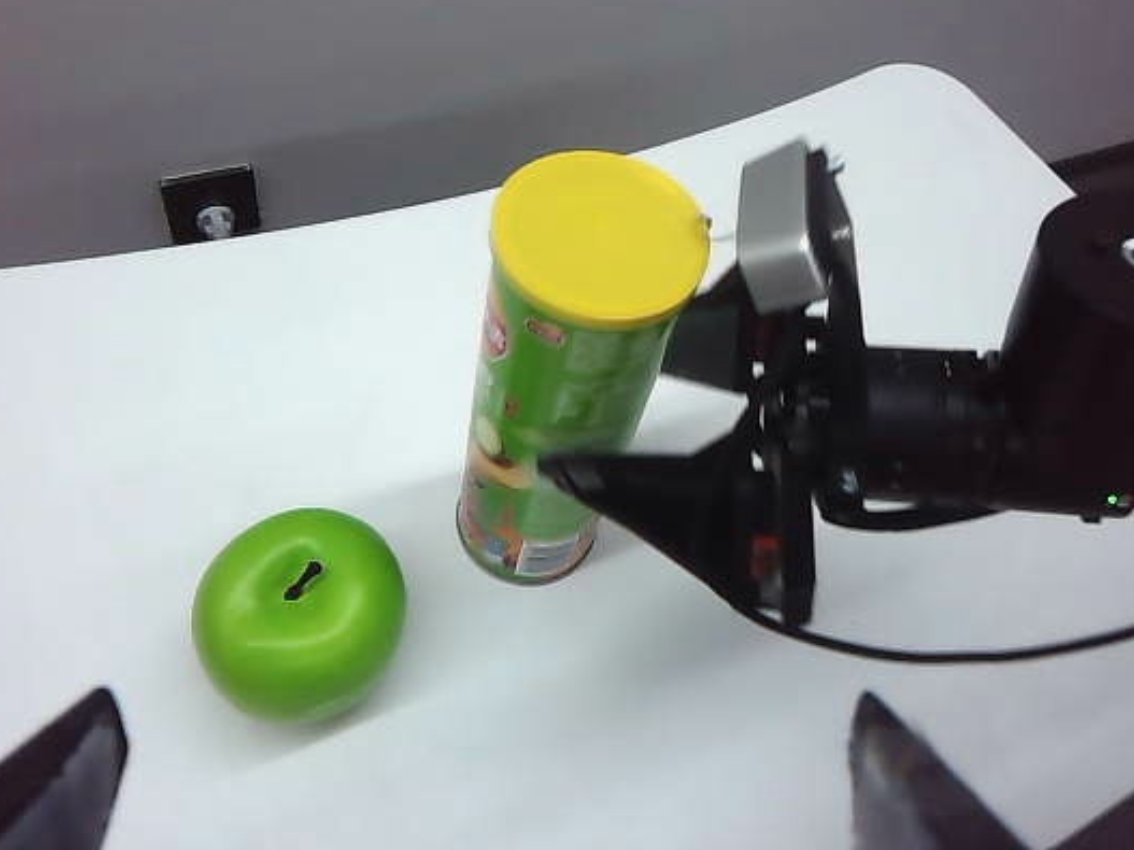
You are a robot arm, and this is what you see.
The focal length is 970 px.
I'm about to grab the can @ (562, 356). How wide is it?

6.1cm

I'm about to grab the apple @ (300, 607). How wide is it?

7.9cm

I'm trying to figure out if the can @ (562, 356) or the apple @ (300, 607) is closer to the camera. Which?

the can

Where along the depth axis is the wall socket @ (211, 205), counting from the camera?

100.3cm

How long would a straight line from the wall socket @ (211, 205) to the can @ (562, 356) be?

80.2cm

